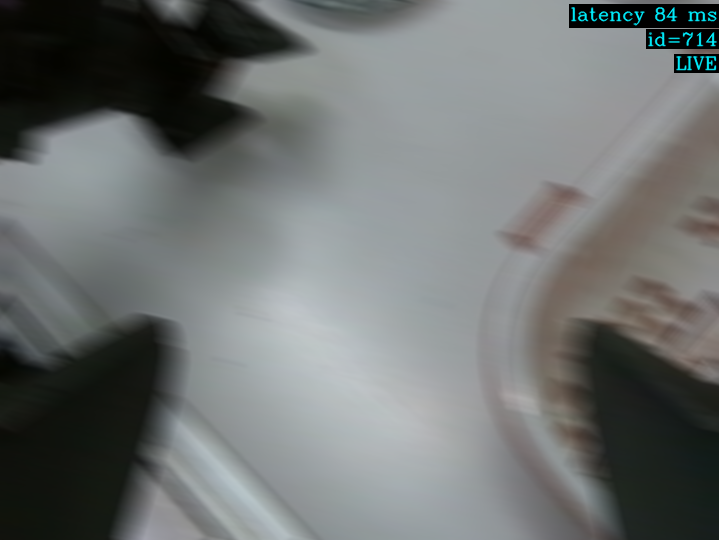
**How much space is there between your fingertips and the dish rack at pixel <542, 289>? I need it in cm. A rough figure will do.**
25

